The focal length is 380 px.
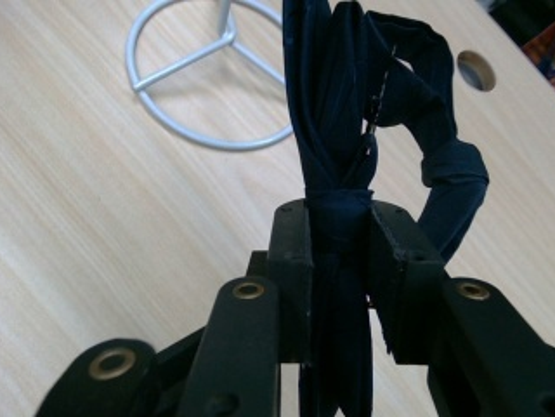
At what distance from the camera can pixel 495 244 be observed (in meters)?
0.303

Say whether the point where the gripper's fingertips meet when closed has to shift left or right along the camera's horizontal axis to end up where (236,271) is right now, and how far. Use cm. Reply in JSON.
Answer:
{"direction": "left", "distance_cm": 4.2}

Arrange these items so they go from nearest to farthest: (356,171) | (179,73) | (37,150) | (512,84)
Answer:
(356,171) < (37,150) < (179,73) < (512,84)

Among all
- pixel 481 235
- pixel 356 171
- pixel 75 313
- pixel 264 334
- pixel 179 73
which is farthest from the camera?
pixel 481 235

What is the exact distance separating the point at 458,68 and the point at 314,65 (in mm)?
327

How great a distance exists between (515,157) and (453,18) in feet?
0.527

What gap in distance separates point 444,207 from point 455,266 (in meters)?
0.214

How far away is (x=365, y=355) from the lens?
92 mm

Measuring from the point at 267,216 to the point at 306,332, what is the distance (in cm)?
17.8

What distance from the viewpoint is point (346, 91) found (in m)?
0.093

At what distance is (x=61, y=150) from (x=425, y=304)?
22.9 centimetres

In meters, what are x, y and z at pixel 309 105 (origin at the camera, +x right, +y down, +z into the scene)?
(0.008, -0.026, 0.096)

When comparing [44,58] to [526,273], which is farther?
[526,273]

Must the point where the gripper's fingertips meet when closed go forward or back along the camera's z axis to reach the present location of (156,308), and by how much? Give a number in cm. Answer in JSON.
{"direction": "forward", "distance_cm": 10.7}

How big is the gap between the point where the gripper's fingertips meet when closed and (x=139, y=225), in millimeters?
154

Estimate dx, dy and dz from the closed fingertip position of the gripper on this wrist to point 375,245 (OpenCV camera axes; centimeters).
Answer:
(0.6, 0.0, -2.3)

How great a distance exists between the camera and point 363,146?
95mm

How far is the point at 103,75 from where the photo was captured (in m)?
0.253

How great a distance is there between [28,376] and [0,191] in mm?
98

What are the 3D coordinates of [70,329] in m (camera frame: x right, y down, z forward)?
(-0.108, 0.063, 0.203)

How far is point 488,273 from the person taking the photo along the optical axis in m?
0.292

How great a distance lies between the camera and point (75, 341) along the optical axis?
202 mm

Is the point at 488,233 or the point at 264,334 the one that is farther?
the point at 488,233

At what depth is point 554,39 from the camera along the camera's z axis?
757 millimetres

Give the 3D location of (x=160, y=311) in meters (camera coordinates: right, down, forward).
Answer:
(-0.066, 0.059, 0.218)

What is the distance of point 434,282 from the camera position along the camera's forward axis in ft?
0.235
